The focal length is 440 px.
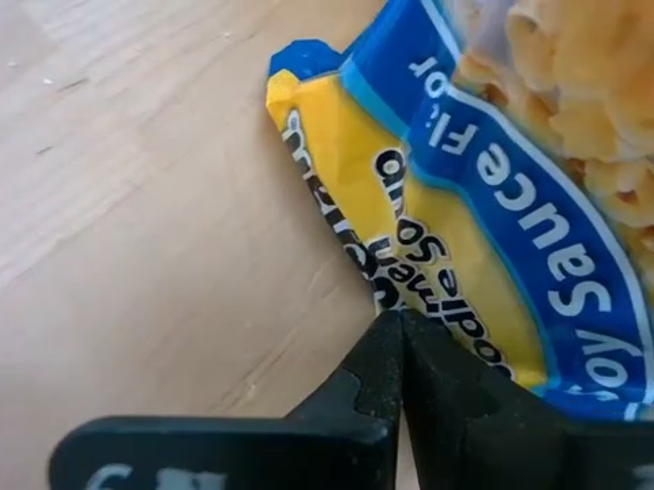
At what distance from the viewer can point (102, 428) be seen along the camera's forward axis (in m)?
0.036

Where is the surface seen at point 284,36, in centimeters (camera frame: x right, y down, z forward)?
(-1.2, -5.8, 12.4)

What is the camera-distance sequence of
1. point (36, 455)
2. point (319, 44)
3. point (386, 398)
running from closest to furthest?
1. point (386, 398)
2. point (36, 455)
3. point (319, 44)

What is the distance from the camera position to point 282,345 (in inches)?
4.26

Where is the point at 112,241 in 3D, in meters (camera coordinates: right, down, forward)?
(-0.048, -0.001, 0.102)

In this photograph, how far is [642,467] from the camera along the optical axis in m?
0.034

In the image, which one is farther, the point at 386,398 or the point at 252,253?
the point at 252,253

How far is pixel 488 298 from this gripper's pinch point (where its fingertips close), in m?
0.023

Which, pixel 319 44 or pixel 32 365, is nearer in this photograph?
pixel 32 365

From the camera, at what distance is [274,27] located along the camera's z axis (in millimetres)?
124

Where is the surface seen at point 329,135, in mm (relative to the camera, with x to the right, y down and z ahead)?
(1, -26, 103)

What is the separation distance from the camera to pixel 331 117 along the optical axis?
10.3cm

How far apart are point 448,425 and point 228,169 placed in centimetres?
7.9

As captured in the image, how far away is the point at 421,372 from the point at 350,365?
14 mm

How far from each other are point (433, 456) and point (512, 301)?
0.040m

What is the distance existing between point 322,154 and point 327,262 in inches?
1.11

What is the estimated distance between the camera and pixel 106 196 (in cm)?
10.3

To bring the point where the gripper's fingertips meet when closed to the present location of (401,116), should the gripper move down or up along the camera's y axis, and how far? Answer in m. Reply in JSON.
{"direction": "up", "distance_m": 0.049}

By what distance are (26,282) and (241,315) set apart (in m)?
0.045

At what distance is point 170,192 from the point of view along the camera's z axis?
10.8cm

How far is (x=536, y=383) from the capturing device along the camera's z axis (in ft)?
0.325

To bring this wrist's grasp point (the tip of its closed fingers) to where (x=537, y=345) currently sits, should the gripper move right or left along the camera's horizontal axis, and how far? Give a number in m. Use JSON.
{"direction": "right", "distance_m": 0.030}

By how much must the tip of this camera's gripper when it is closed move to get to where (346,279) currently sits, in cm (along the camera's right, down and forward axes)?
(-1.2, -1.1, 0.8)

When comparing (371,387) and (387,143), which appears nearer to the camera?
(371,387)

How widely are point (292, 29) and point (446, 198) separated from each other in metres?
0.069

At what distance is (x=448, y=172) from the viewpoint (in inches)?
3.68

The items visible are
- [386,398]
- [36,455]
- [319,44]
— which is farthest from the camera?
[319,44]
